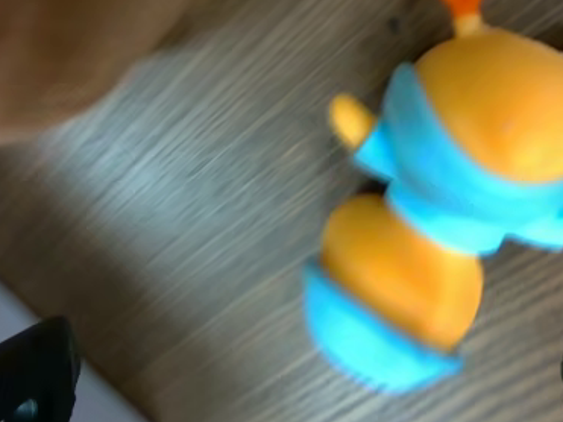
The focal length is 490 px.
The gripper, to aim squarely at the yellow toy, must move in the image up.
The left/right gap between the gripper fingers and the yellow toy measures 3.3 centimeters to the right.
Along the gripper's pointing direction, the yellow toy lies ahead of the fingertips by 2.7 centimeters.
